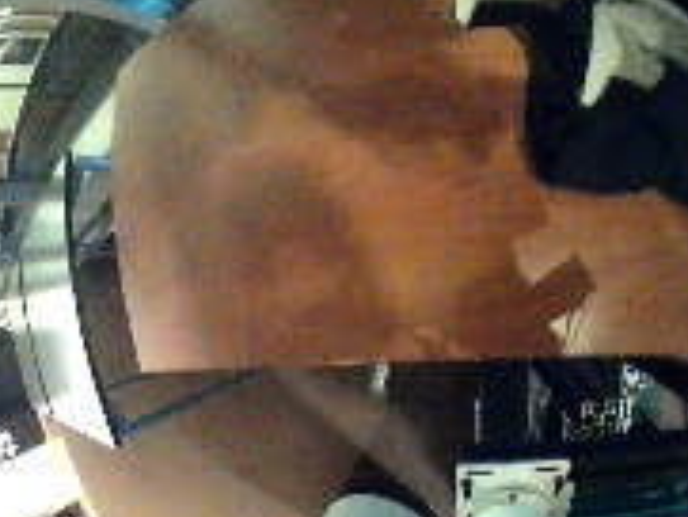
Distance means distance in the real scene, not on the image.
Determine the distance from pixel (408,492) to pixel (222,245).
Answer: roughly 45.2 inches
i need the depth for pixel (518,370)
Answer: Somewhere near 22.4 inches.
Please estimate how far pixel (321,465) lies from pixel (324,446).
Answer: 4.5 inches
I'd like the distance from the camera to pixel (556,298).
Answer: Estimated at 7.5 inches.
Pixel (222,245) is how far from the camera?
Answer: Roughly 12.2 inches from the viewpoint.
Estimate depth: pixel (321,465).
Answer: Maybe 39.6 inches.
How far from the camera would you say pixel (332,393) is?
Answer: 39.8 inches from the camera.
